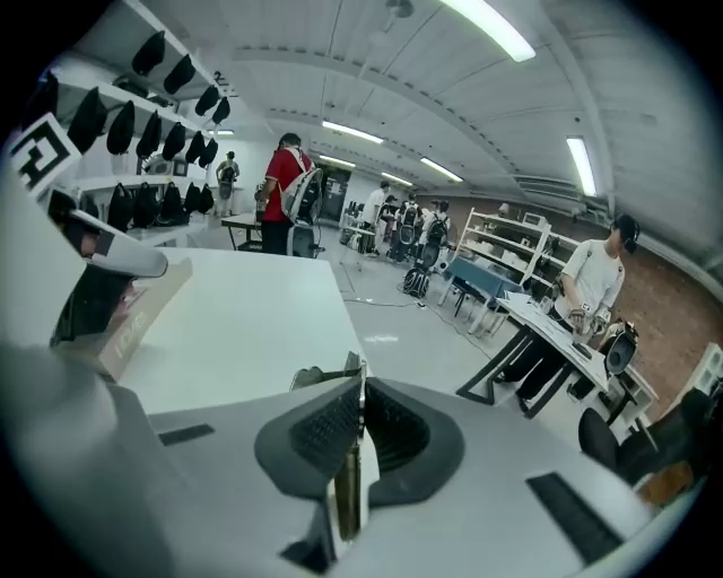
Pixel (x=307, y=353) or pixel (x=305, y=236), which one's closer?
pixel (x=307, y=353)
Which sits in front relative to the camera, pixel (x=318, y=315) or pixel (x=499, y=181)?
pixel (x=318, y=315)
Estimate the camera's range to pixel (x=403, y=142). [cm]
320
Report the point-to-point distance between pixel (x=318, y=315) and pixel (x=403, y=142). [cm]
477
How far back from the lens is pixel (x=363, y=300)? [cm]
201
What is the distance between pixel (x=305, y=317) and pixel (x=363, y=300), measured point to point? [cm]
175
